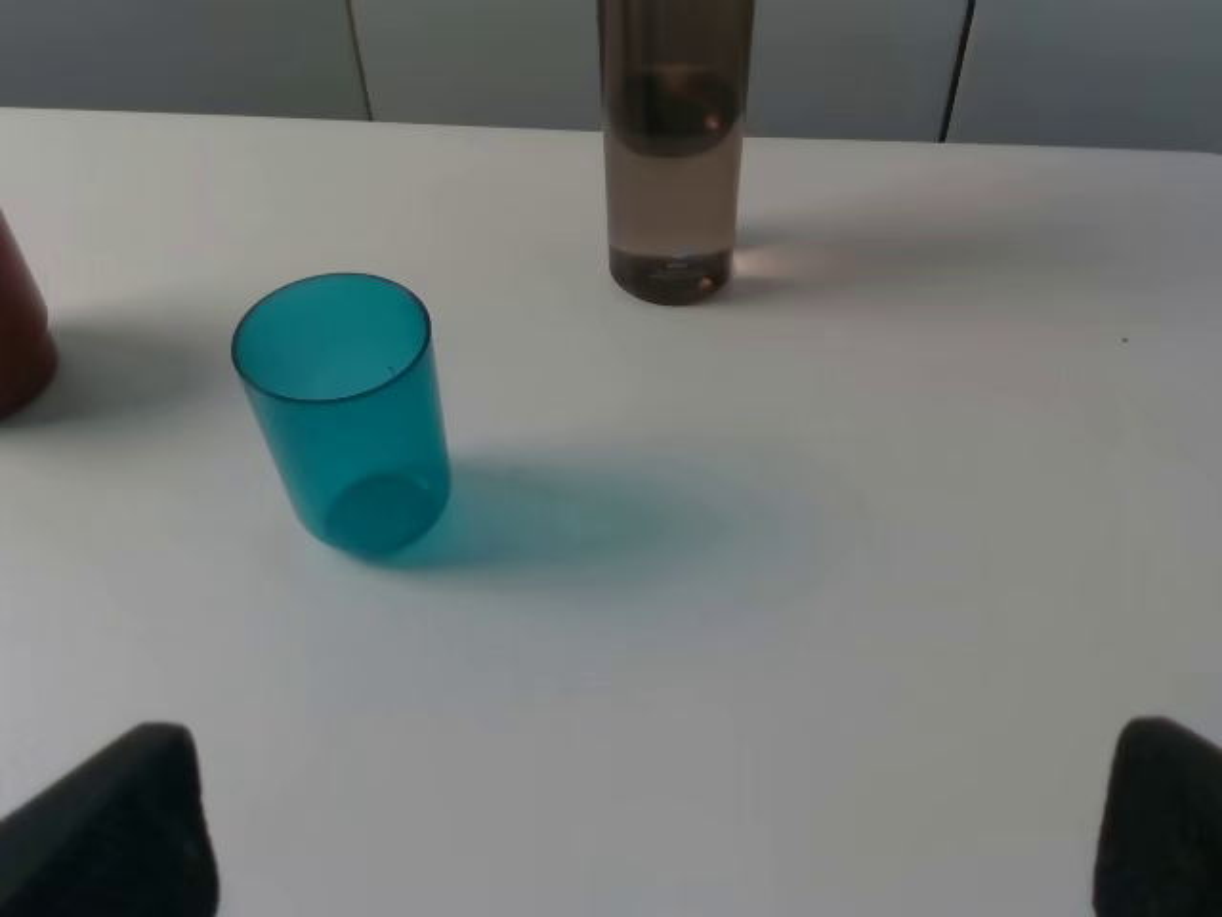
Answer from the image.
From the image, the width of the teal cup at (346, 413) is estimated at 64 mm.
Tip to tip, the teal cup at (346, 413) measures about 111 mm.
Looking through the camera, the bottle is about 513 mm away.
